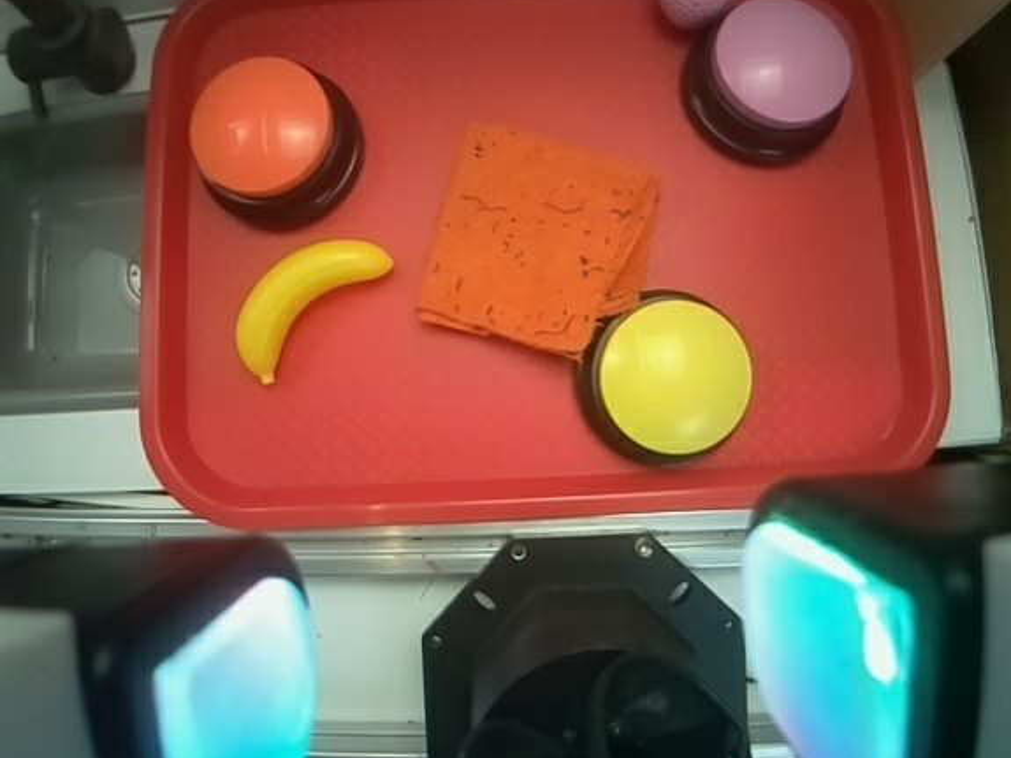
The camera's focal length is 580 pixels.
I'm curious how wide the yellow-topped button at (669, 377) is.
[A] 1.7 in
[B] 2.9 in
[B] 2.9 in
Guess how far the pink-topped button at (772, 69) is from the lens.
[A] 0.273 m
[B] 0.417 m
[A] 0.273 m
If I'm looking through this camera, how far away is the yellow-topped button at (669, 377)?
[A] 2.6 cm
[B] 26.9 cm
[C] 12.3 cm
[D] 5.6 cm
[B] 26.9 cm
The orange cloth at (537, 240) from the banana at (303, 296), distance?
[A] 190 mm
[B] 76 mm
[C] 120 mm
[C] 120 mm
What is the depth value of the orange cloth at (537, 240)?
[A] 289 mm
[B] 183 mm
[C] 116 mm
[A] 289 mm
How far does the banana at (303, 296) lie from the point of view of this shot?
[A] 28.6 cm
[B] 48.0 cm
[A] 28.6 cm
